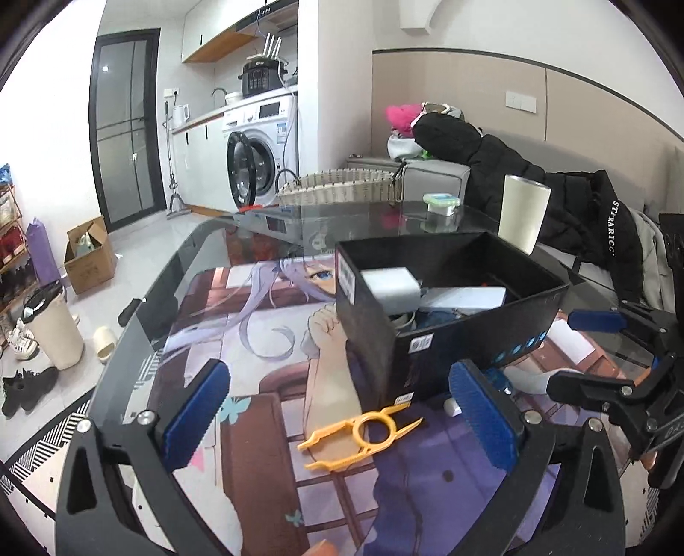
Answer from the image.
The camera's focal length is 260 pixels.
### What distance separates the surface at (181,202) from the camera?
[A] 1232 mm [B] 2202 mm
[B] 2202 mm

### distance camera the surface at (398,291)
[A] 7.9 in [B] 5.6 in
[A] 7.9 in

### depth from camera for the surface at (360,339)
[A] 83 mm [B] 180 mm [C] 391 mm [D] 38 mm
[B] 180 mm

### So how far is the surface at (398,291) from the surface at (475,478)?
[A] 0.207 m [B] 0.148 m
[B] 0.148 m

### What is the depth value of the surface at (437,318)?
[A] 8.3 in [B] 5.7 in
[A] 8.3 in

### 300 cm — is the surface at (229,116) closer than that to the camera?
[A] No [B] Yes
[B] Yes

